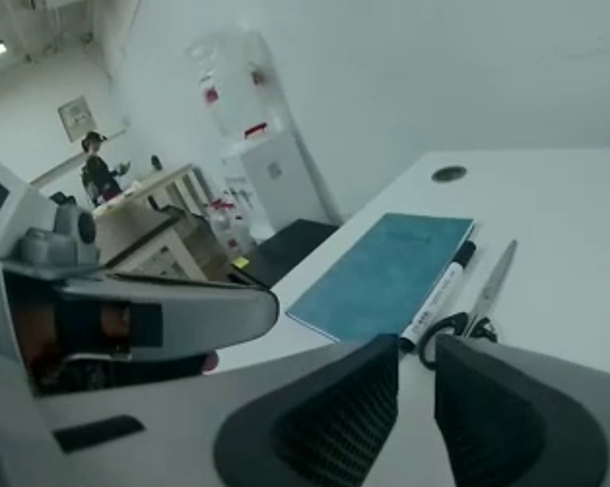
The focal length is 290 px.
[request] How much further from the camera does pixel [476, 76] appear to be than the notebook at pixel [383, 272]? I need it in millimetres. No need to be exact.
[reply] ~224 mm
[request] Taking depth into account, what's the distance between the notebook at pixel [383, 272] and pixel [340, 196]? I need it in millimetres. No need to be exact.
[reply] ~1011 mm
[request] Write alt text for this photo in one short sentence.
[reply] A gripper reaches over a white table holding a notebook, a marker and scissors.
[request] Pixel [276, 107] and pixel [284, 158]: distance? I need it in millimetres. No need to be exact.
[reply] ~236 mm
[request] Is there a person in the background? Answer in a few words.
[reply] Yes, there is.
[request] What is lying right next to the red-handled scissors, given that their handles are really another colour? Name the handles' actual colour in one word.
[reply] Black
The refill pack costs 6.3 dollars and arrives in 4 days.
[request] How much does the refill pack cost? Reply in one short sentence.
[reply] The refill pack costs 6.3 dollars.
